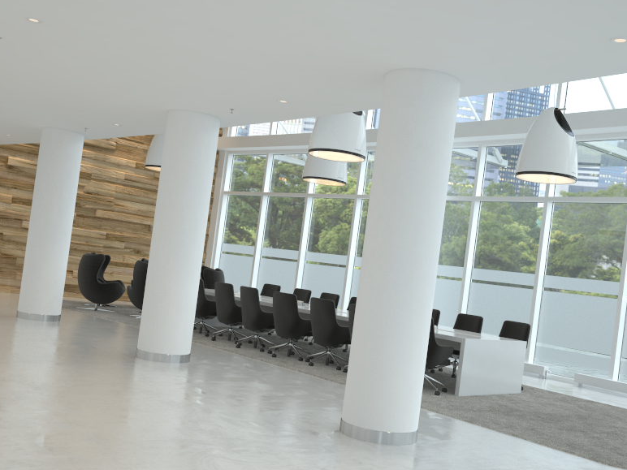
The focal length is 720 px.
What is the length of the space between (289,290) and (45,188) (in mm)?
7394

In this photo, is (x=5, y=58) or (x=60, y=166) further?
(x=60, y=166)

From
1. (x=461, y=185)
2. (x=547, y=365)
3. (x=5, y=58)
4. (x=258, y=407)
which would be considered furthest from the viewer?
(x=461, y=185)

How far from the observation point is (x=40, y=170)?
1173 cm

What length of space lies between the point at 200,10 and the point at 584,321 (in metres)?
9.30

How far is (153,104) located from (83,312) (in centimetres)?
636

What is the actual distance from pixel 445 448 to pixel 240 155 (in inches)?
571

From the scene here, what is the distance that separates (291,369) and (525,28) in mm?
5935

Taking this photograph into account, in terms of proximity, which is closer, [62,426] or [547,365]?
[62,426]

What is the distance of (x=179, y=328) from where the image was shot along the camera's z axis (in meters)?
8.86

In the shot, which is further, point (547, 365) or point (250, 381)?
point (547, 365)

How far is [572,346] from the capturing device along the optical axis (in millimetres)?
12274

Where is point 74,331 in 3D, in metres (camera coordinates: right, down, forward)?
(-3.55, 1.44, 10.75)

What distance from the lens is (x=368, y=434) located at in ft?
19.1

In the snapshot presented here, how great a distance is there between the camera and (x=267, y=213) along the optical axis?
61.0ft

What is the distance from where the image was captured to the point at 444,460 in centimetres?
550

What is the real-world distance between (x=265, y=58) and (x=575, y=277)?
26.9 ft

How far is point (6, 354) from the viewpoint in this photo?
7.97m

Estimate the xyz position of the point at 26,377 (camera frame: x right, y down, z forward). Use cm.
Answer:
(-269, 134, 678)

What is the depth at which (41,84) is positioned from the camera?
8.55 m

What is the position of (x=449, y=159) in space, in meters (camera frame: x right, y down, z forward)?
(1.16, -0.64, 6.12)

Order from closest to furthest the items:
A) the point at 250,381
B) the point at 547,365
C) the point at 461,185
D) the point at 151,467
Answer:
the point at 151,467 → the point at 250,381 → the point at 547,365 → the point at 461,185

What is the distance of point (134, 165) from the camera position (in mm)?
18161
